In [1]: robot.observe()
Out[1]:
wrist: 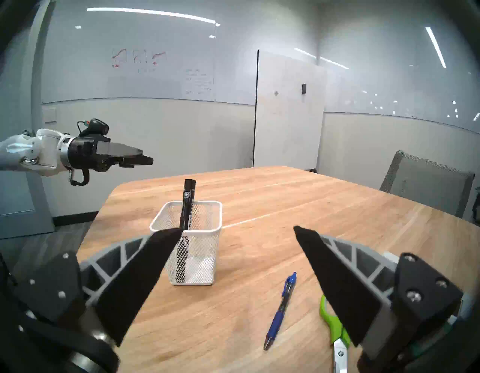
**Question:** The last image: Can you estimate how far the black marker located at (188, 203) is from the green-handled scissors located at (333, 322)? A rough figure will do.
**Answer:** 1 ft

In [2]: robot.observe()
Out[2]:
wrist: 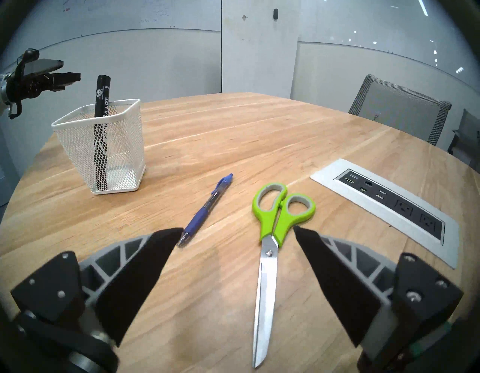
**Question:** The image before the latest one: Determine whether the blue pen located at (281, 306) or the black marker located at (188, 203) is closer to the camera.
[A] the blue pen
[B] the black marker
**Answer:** [A]

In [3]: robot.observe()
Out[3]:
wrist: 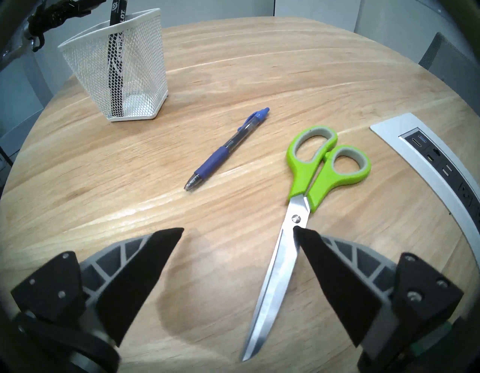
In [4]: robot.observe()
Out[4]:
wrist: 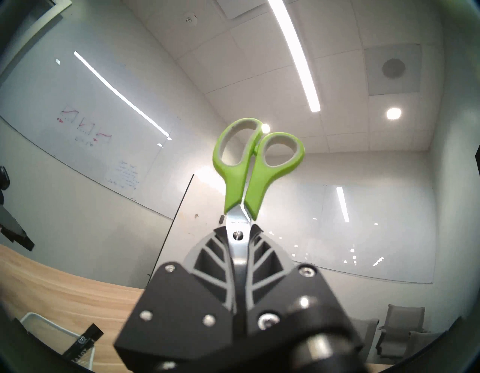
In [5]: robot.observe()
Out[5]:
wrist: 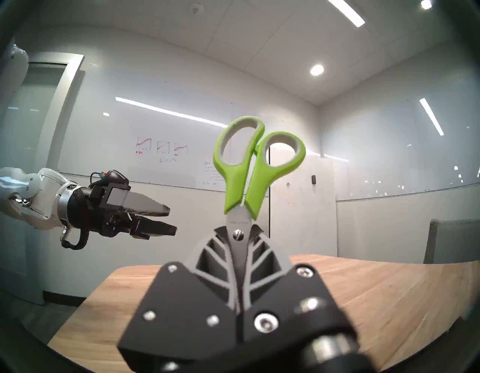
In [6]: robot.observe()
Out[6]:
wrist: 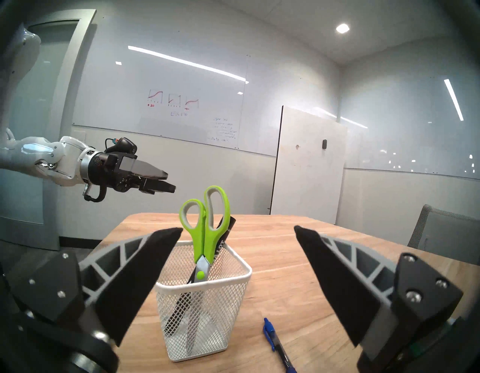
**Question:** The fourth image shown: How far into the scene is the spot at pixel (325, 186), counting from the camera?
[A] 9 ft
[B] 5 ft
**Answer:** [A]

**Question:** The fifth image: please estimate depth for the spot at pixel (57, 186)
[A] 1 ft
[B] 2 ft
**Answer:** [A]

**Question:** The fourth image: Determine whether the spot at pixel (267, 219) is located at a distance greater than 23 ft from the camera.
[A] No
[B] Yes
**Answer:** [A]

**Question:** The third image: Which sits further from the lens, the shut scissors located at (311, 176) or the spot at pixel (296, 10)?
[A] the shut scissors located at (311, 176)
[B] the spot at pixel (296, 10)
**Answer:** [B]

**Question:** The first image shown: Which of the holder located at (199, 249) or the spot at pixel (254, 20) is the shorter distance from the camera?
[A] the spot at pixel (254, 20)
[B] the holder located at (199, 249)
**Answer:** [B]

